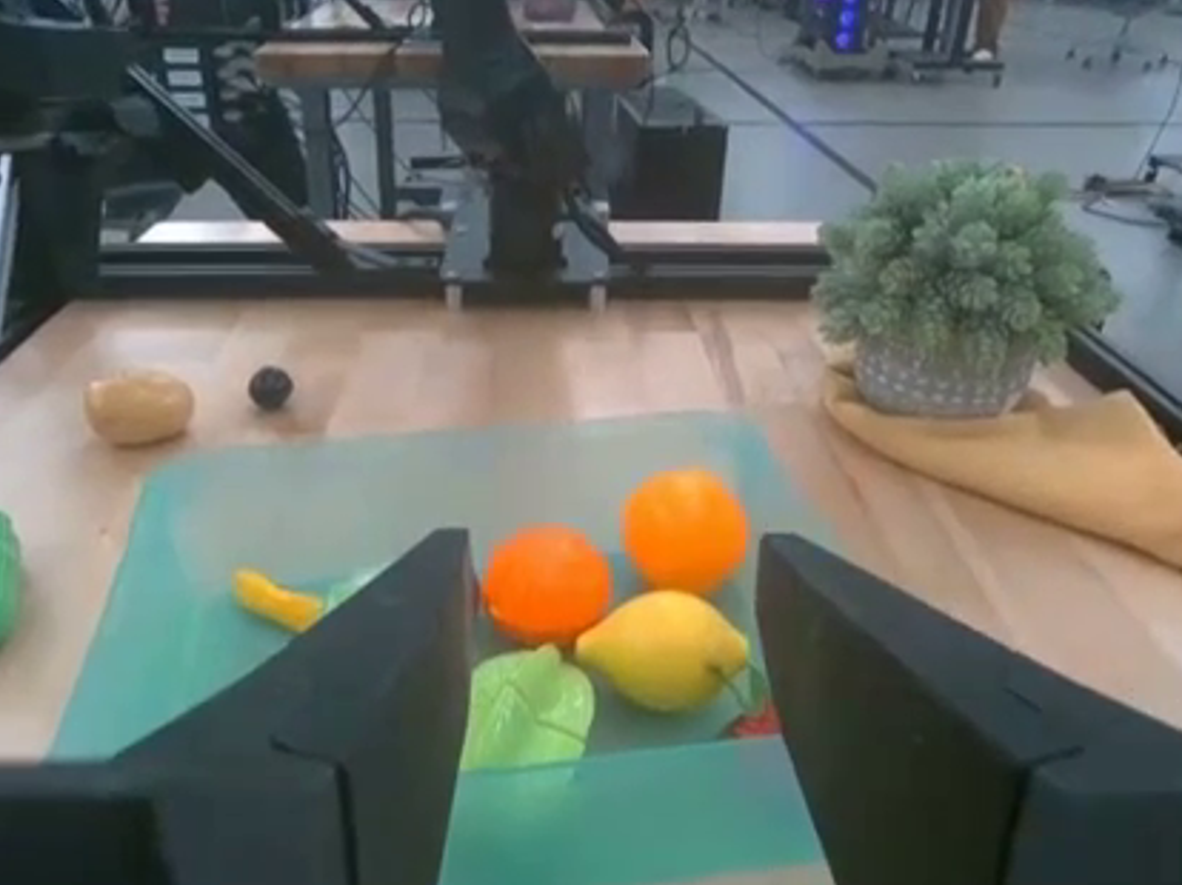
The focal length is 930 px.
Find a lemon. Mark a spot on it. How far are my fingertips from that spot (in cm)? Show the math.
Where the fingertips would meet: at (626, 587), depth ~ 10.9 cm
Lemon: at (663, 646), depth ~ 33.1 cm
Ahead = object depth - fingertip depth = 33.1 - 10.9 = 22.2 cm
Right of the fingertips ~ 3.5 cm
Down from the fingertips ~ 5.9 cm
Distance = sqrt(ahead**2 + right**2 + down**2) = sqrt(22.2**2 + 3.5**2 + 5.9**2) = 23.2 cm
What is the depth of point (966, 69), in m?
4.96
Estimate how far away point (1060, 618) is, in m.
0.40
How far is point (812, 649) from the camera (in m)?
0.09
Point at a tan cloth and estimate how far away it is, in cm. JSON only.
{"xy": [1074, 463], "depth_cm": 45.9}
